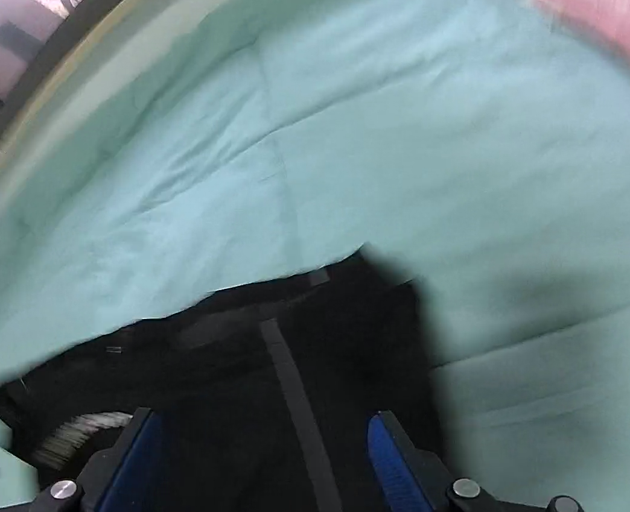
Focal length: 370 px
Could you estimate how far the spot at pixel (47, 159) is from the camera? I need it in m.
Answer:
0.740m
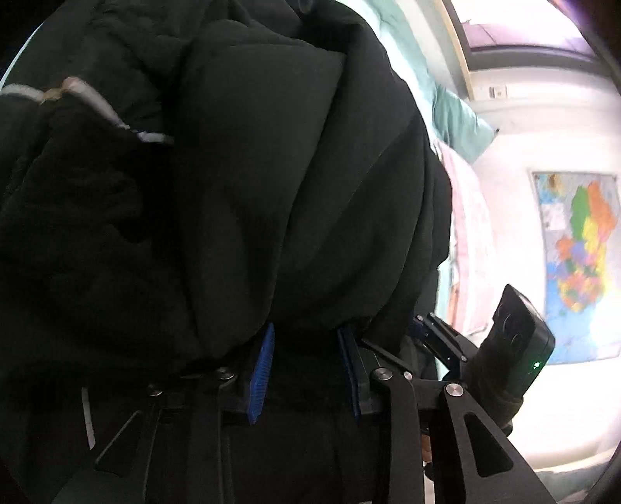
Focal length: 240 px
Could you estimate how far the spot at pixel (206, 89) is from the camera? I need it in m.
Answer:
0.064m
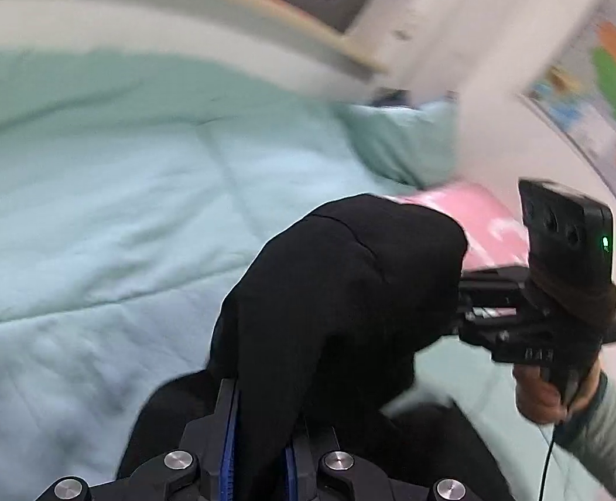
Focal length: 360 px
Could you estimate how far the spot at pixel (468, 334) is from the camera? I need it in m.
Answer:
0.208m
